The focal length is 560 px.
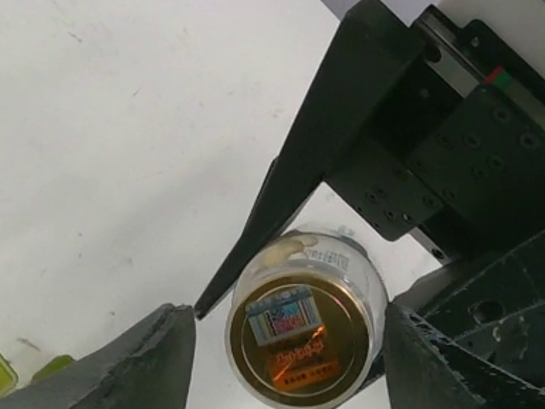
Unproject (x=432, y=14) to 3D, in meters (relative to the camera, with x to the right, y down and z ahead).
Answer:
(0.045, -0.053, 0.159)

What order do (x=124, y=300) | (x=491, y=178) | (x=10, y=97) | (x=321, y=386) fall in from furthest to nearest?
(x=10, y=97) > (x=124, y=300) > (x=491, y=178) > (x=321, y=386)

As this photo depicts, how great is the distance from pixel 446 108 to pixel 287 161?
0.052 m

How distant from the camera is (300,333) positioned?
0.469ft

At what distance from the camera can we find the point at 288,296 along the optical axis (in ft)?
0.469

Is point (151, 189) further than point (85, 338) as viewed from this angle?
Yes

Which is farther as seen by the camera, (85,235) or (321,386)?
(85,235)

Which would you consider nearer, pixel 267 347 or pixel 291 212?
pixel 267 347

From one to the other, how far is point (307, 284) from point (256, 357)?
0.079 feet

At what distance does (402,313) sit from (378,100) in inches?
2.41

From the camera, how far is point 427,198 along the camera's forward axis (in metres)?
0.195

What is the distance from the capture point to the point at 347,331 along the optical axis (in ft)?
0.467

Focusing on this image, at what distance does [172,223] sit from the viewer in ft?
1.446

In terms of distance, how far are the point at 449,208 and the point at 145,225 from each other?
278 millimetres

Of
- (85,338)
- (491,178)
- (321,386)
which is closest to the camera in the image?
(321,386)

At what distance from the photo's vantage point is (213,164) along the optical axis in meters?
0.485

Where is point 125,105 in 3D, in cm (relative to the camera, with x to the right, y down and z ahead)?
(-12.2, -8.2, 47.4)

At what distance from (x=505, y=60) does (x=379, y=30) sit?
0.036m

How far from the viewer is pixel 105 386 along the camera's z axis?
3.39 inches

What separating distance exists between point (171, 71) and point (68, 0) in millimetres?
104

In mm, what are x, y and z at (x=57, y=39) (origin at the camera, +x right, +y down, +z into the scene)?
(-178, -136, 475)

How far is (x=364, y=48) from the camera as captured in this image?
0.498 feet

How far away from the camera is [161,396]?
11.2cm
